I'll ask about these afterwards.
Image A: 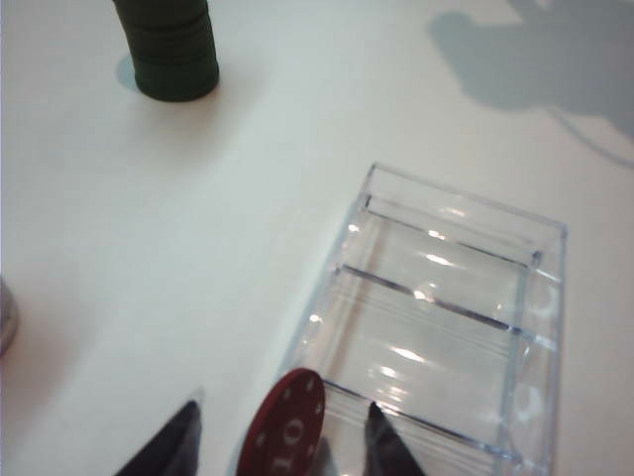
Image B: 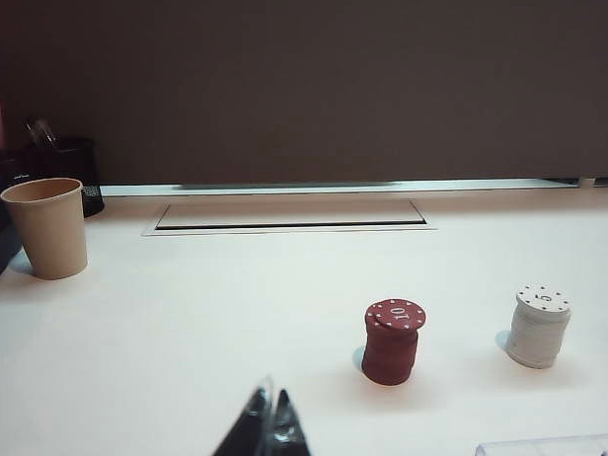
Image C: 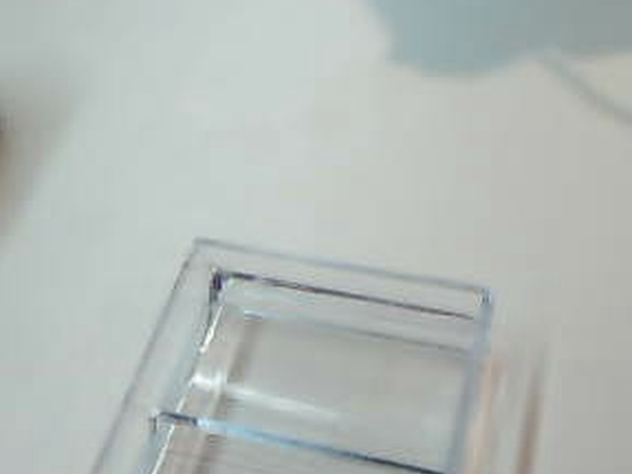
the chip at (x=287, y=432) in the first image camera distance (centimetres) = 11.6
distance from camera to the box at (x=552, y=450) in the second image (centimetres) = 28.6
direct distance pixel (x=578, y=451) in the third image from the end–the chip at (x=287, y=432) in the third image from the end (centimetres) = 9.7
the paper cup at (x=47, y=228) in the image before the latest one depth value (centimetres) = 46.6
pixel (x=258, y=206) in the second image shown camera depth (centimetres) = 68.7
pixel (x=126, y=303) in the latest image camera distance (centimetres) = 27.0
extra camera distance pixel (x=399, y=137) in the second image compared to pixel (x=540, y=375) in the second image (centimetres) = 34.6
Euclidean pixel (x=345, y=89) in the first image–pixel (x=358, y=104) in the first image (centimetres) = 1.3
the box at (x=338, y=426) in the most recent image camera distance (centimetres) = 24.1
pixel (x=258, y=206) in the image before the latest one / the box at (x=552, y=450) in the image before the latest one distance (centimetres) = 49.5
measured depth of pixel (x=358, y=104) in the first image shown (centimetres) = 22.9
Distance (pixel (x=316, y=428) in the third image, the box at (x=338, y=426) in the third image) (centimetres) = 0.5
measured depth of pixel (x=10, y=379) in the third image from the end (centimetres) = 14.0
